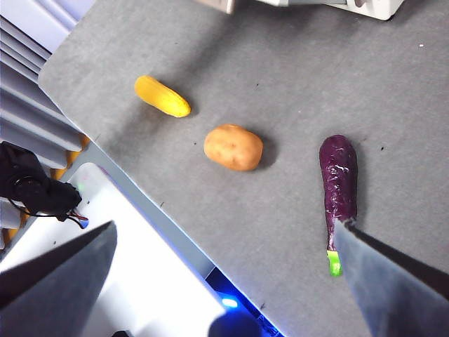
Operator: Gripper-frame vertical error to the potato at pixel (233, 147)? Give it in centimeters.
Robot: The gripper's vertical error to the potato at pixel (233, 147), expressed in its own frame, is 5.7 cm down.
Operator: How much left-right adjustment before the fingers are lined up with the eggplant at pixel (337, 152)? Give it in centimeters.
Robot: Lining my fingers up with the eggplant at pixel (337, 152) takes a sideways move of 13.2 cm right.
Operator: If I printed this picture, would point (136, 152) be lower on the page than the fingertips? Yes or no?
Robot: No.
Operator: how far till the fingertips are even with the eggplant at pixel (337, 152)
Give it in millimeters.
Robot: Along the gripper's pointing direction, the eggplant at pixel (337, 152) lies ahead of the fingertips by 251 mm.
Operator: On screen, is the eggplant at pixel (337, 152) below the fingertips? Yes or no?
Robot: No.
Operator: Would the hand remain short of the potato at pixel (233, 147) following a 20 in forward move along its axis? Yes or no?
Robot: No.
